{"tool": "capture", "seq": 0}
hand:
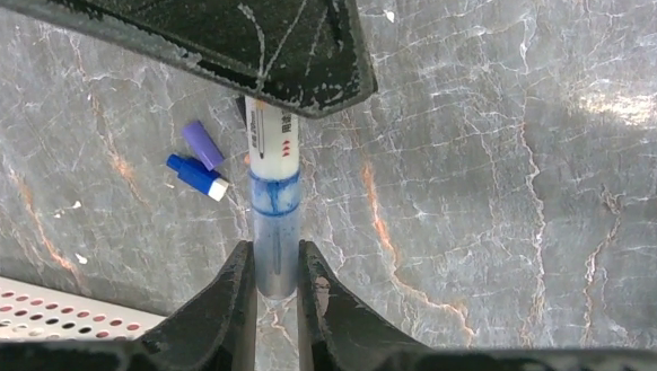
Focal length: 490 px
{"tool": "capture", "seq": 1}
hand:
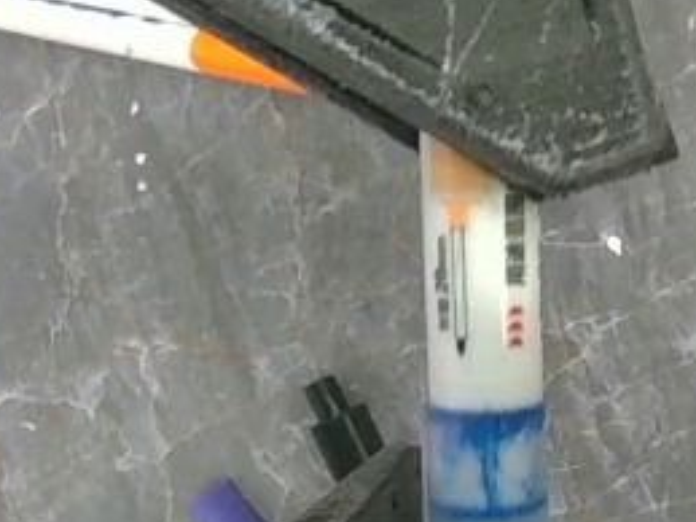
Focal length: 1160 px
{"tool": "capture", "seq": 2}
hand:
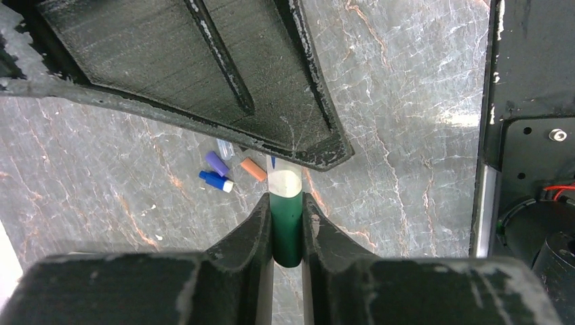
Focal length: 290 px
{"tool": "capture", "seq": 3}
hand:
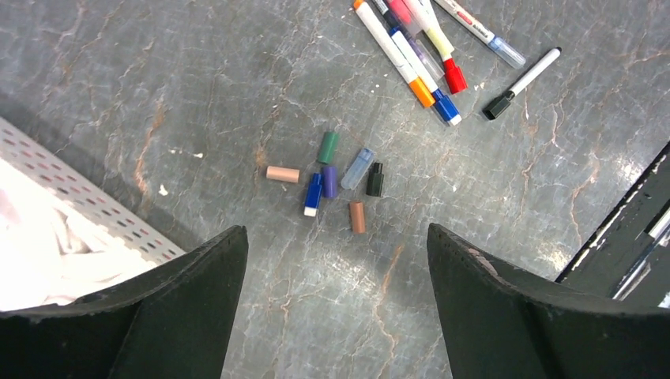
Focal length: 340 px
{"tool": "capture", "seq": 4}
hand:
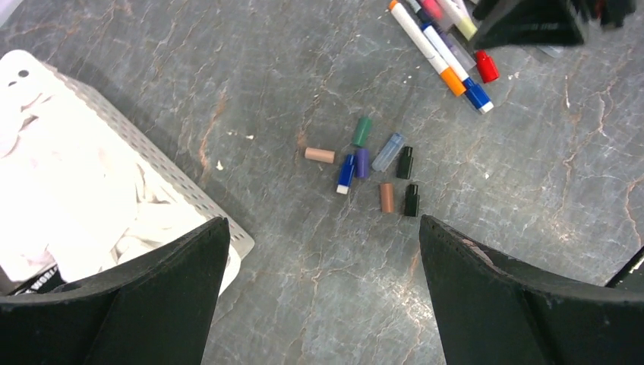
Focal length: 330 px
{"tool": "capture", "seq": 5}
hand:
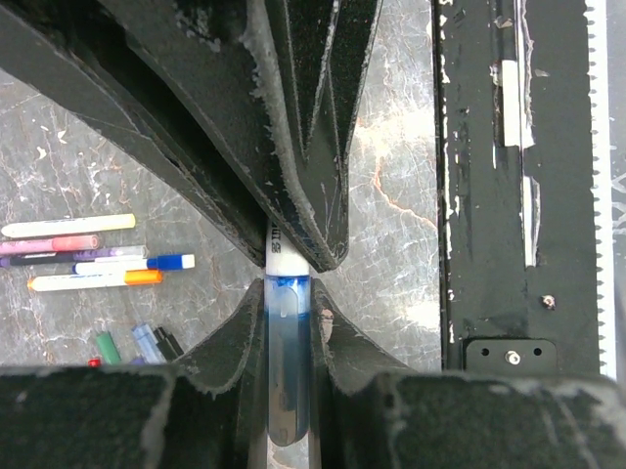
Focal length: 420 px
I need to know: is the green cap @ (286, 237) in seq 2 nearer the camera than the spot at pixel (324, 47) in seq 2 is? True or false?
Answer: true
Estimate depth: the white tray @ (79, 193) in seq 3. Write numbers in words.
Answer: two hundred seventy-three millimetres
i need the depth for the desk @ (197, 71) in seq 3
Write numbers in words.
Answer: three hundred sixteen millimetres
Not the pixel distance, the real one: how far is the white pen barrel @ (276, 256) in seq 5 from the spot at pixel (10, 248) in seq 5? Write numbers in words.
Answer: three hundred seventy-two millimetres
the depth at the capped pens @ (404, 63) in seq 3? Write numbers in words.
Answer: three hundred twenty-eight millimetres
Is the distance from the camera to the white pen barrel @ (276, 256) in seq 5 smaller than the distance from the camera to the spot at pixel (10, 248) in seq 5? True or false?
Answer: true
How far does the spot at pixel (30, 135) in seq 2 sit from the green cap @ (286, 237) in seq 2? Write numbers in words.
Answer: four hundred seventy-seven millimetres
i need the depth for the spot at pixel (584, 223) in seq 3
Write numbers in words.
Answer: three hundred seventy-seven millimetres
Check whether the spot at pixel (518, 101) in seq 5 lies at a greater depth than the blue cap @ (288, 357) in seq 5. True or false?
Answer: true
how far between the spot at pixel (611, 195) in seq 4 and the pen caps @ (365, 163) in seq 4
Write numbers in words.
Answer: two hundred fifty-two millimetres
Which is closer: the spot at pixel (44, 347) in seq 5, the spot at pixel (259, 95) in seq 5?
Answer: the spot at pixel (259, 95) in seq 5
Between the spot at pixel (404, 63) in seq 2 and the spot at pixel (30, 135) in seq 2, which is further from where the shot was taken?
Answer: the spot at pixel (30, 135) in seq 2
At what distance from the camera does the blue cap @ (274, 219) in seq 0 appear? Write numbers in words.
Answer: one hundred fifteen millimetres
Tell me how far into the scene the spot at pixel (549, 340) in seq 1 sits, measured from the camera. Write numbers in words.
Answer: three hundred one millimetres
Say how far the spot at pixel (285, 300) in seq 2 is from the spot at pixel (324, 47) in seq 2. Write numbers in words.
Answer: three hundred eight millimetres
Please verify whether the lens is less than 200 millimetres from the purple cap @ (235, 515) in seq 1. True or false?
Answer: false
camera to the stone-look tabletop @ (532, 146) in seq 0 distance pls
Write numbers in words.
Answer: two hundred fifty-four millimetres
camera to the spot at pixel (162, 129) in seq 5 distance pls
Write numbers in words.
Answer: sixty-nine millimetres
